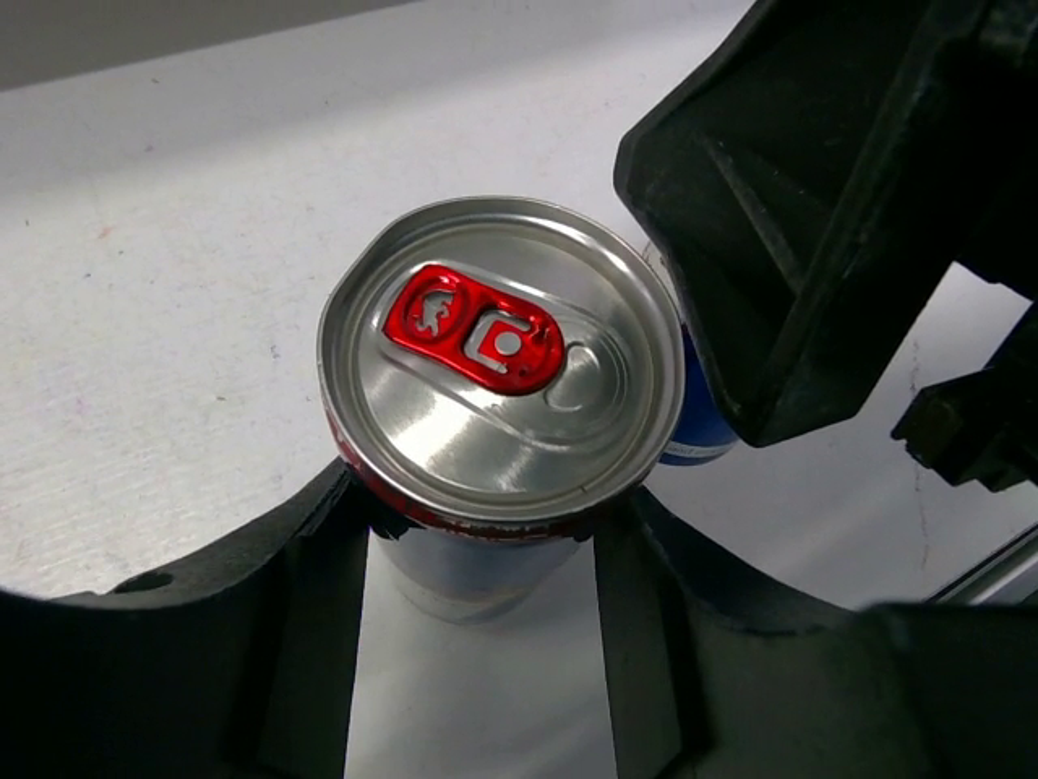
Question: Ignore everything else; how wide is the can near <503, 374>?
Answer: 6 cm.

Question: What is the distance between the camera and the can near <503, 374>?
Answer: 10 cm.

